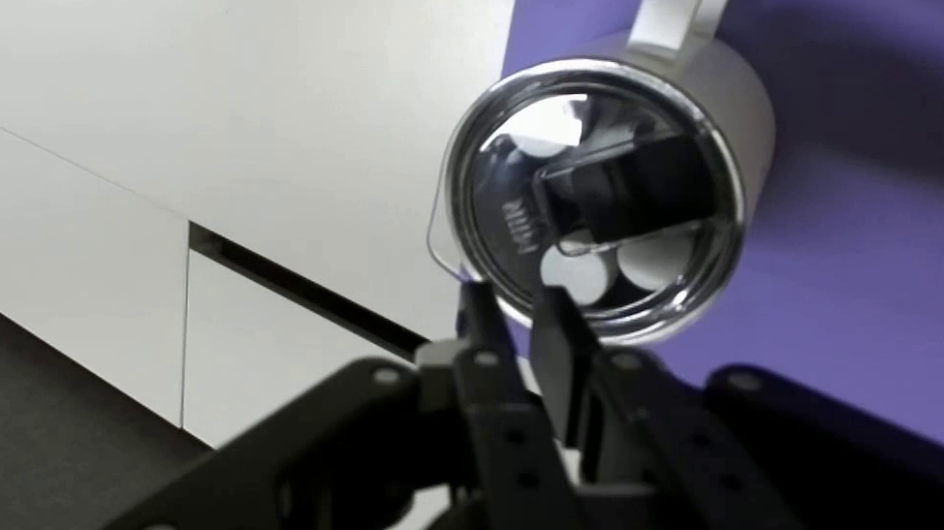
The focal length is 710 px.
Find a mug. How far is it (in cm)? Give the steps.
Pixel: (610, 149)
Edge pixels: (545, 62), (724, 286)
Apparent span = sqrt((724 - 545)**2 + (286 - 62)**2) = 287 px
Actual span ~ 7.5 cm
Depth = focal length * actual span / apparent span = 710 * 7.5 / 287 = 18.6 cm
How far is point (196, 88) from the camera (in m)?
0.40
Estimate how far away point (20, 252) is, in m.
0.56
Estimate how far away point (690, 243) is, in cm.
18.9
